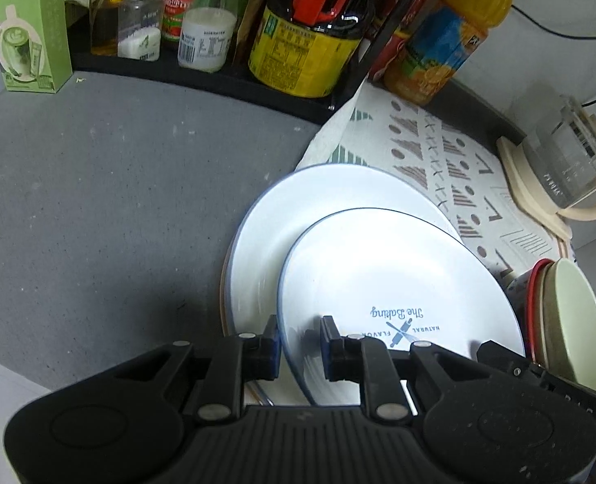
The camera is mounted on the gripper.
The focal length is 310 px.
Measure how far the spot at <367, 195> and the spot at <434, 286> are from each other. Use centimeters. Round it.

8 centimeters

Range to the black rack at <208, 76>? Use centimeters. Round it.

26 centimeters

need distance the spot at <204, 98> to the black rack at <208, 76>
Use centimeters. Round it.

2 centimeters

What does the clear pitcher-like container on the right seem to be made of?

Clear glass or plastic

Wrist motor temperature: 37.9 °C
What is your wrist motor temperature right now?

37.9 °C

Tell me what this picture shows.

Your gripper is above a grey countertop with white, blue-rimmed plates, some stacked bowls, a patterned cloth, and bottles and jars along the back.

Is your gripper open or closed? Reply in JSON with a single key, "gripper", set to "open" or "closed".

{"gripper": "open"}

